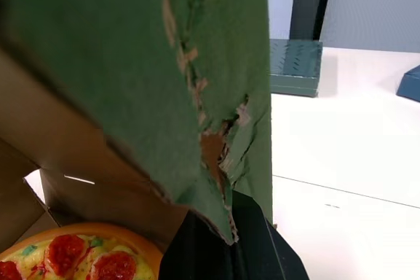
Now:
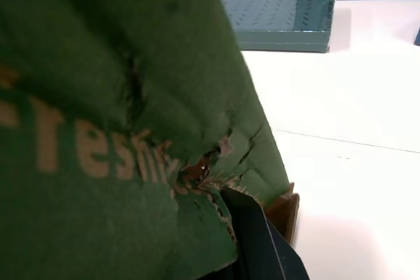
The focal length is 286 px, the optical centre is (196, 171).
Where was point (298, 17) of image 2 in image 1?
[288, 62]
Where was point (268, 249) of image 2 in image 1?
on the gripper
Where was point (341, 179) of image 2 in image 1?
[329, 227]
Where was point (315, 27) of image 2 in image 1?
[305, 73]
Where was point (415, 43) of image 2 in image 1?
[397, 94]
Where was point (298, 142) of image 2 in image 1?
[287, 187]
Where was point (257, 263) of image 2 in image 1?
on the gripper
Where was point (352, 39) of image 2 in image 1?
[339, 85]
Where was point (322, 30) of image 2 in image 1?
[312, 77]
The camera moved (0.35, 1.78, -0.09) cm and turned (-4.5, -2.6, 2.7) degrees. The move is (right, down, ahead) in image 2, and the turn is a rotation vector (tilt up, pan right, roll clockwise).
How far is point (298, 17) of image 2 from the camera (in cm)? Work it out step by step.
Match in image 1: (288, 62)
Lens distortion: small
With the camera's turn undone = (288, 62) rotated by (4.5, 2.6, -2.7) degrees = (300, 29)
Parallax in y = 29 - 17 = 12 px
Pixels from centre = 29 - 171 = -142 px
Depth = (focal length × move down - pixels from centre × move ahead) / parallax = (286 × 1.78 - (-142) × (-0.09)) / 12 = (509.08 - 12.78) / 12 = 496.3 / 12 = 41.4 cm
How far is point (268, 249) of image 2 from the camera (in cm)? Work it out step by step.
Match in image 1: it moves with the camera, so can't triangulate
Depth by eye ≈ 6.5 cm
